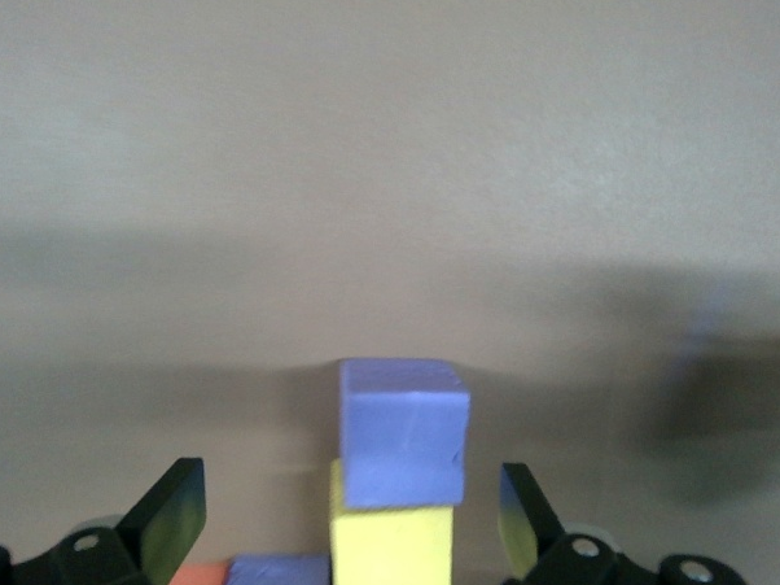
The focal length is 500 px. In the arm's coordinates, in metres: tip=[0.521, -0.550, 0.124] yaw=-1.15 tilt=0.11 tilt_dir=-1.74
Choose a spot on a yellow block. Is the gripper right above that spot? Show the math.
Yellow block: pixel (390, 553)
Spot straight below the gripper: (348, 410)
Gap right in the picture ≈ 0.018 m
Gap up in the picture ≈ -0.076 m
Picture right, in the arm's axes = (cos(yaw), sin(yaw)) = (cos(-1.15), sin(-1.15)) = (0.408, -0.913)
Picture up, in the arm's axes = (-sin(yaw), cos(yaw)) = (0.913, 0.408)
Move = gap right × picture right + gap up × picture up = 0.018 × (0.408, -0.913) + (-0.076) × (0.913, 0.408) = (-0.062, -0.047) m
New position = tip + move = (0.521, -0.550) + (-0.062, -0.047) = (0.459, -0.597) m
Length of the move = √((-0.062)² + (-0.047)²) = 0.078 m
Lined up (within 0.02 m)? 0.078 ≥ 0.02, so no
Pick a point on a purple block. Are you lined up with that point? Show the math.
Purple block: pixel (404, 406)
Spot straight below the gripper: (348, 410)
Gap right in the picture ≈ 0.025 m
Gap up in the picture ≈ 0.001 m
Picture right, in the arm's axes = (cos(yaw), sin(yaw)) = (cos(-1.15), sin(-1.15)) = (0.408, -0.913)
Picture up, in the arm's axes = (-sin(yaw), cos(yaw)) = (0.913, 0.408)
Move = gap right × picture right + gap up × picture up = 0.025 × (0.408, -0.913) + 0.001 × (0.913, 0.408) = (0.011, -0.022) m
New position = tip + move = (0.521, -0.550) + (0.011, -0.022) = (0.532, -0.572) m
Length of the move = √(0.011² + (-0.022)²) = 0.025 m
Lined up (within 0.02 m)? 0.025 ≥ 0.02, so no
